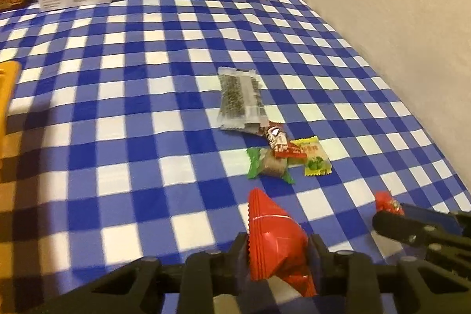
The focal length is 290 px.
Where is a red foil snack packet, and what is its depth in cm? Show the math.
Location: (280, 145)
Endpoints: (268, 127), (293, 158)
Span in pixels = √((293 - 268)² + (158 - 127)²) = 40 px
Real span ≈ 3.8 cm
Depth = focal length × real span / span in pixels = 290 × 3.8 / 40 = 27.6 cm
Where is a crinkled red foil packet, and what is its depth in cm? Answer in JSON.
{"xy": [278, 241], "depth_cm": 13.9}
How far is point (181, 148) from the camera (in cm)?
24.8
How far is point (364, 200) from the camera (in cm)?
28.0
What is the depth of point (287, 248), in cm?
13.8
